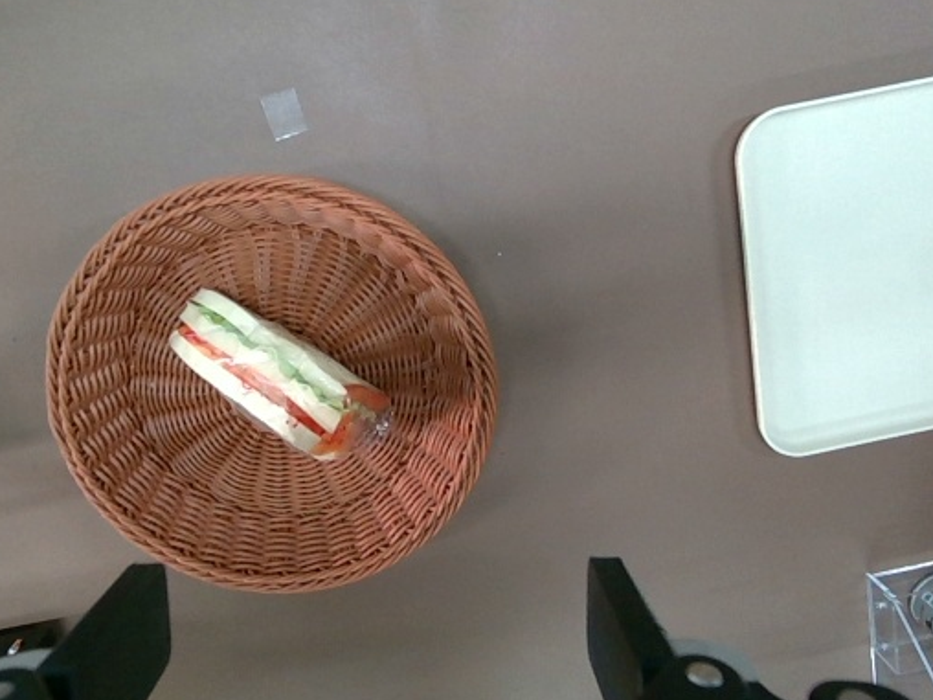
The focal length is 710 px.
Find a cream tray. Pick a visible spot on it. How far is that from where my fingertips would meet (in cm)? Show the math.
Where the fingertips would meet: pixel (373, 538), depth ≈ 16.3 cm
Cream tray: pixel (882, 263), depth ≈ 52.2 cm
Forward = object depth - fingertip depth = 52.2 - 16.3 = 35.9 cm
Right of the fingertips ≈ 34.9 cm
Down from the fingertips ≈ -8.7 cm
Straight-line distance = √(forward² + right² + down²) = √(35.9² + 34.9² + (-8.7)²) = 50.8 cm
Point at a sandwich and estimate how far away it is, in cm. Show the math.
Position in the image: (280, 377)
Opposite edges: (253, 417), (302, 342)
Apparent size = √((302 - 253)² + (417 - 342)²) = 90 px
Physical size ≈ 5.3 cm
Depth = focal length × physical size / apparent size = 710 × 5.3 / 90 = 41.8 cm
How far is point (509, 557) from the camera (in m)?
0.572
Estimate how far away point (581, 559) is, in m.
0.575
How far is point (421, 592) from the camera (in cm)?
57.7
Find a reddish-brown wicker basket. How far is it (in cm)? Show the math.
Position in the image: (147, 482)
Opposite edges: (46, 384), (494, 384)
Apparent size = 494 - 46 = 448 px
Physical size ≈ 29.5 cm
Depth = focal length × physical size / apparent size = 710 × 29.5 / 448 = 46.8 cm
